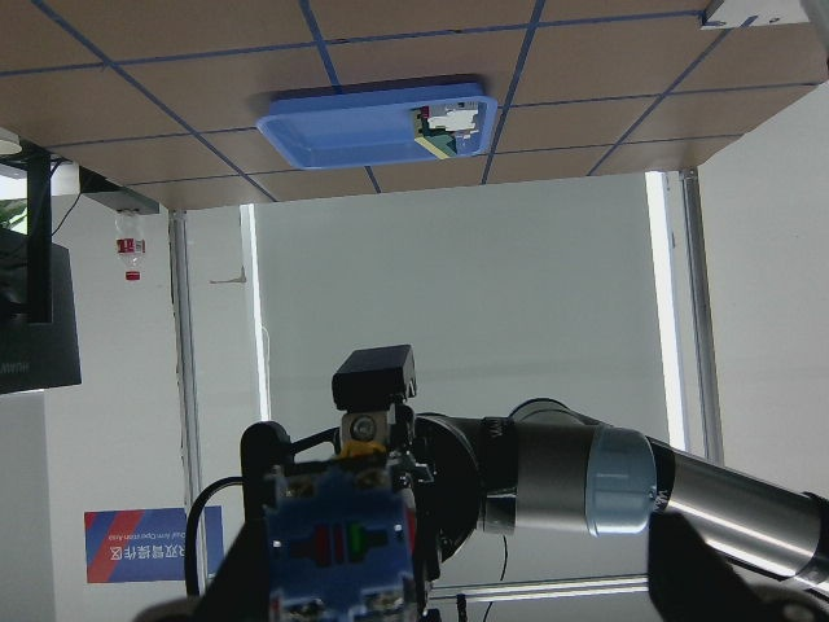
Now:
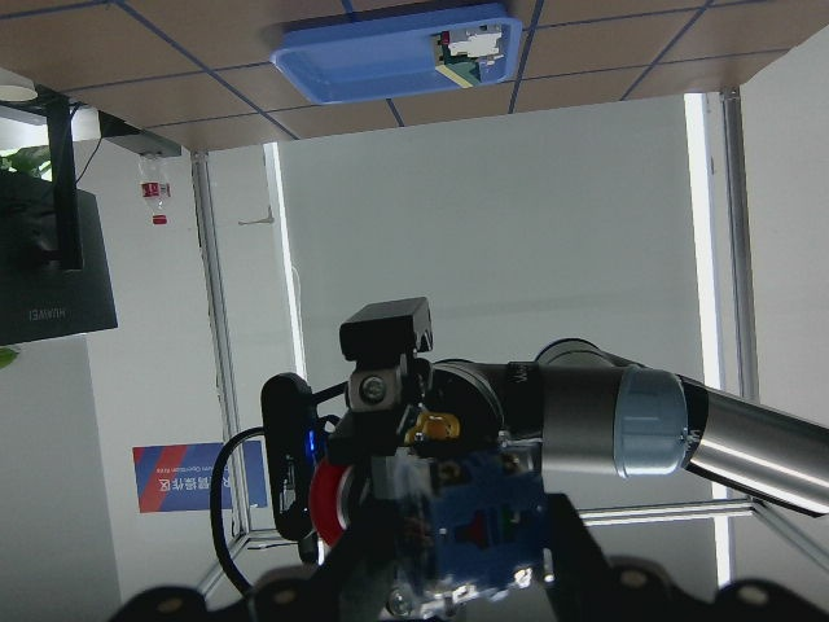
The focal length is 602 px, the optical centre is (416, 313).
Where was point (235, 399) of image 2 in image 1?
[198, 460]
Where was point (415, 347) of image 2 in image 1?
[404, 395]
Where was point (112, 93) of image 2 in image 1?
[95, 151]
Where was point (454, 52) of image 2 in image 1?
[432, 125]
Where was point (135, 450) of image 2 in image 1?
[87, 515]
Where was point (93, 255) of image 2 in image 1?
[62, 309]
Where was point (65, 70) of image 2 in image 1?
[52, 127]
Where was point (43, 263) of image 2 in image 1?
[11, 316]
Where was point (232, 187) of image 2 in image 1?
[206, 246]
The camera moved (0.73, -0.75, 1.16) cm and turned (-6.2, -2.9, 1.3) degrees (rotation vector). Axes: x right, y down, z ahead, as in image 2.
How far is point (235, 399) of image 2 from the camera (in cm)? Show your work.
Same point in image 1: (198, 460)
Lens distortion: small
Without the rotation = (198, 460) rotated by (6.2, 2.9, -1.3) degrees = (238, 395)
Parallax in y = 395 - 399 = -4 px, too small to triangulate
Estimated depth ~ 134.6 cm
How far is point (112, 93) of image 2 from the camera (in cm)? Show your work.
Same point in image 1: (95, 151)
Lens distortion: small
Without the rotation = (95, 151) rotated by (6.2, 2.9, -1.3) degrees = (119, 91)
Parallax in x = 119 - 112 = 7 px, too small to triangulate
Estimated depth ~ 91.7 cm
